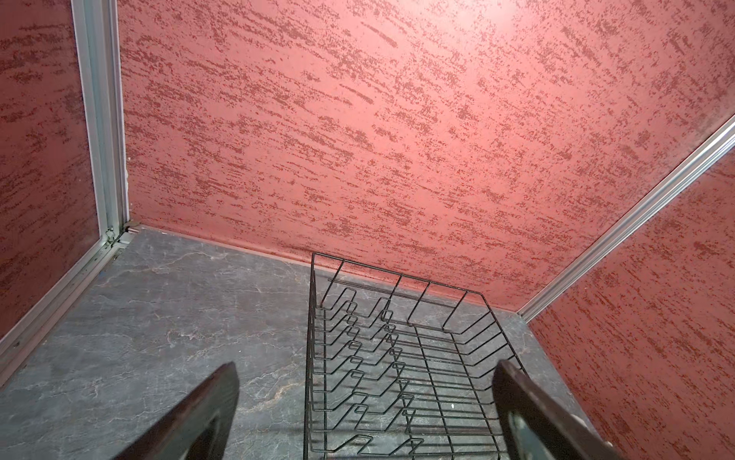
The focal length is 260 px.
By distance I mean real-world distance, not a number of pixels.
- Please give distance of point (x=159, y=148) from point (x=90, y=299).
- approximately 25.1 centimeters
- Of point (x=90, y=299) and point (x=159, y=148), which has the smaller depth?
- point (x=90, y=299)
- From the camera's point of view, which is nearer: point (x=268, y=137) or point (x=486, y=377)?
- point (x=268, y=137)
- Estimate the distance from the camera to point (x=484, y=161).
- approximately 55.7 centimeters
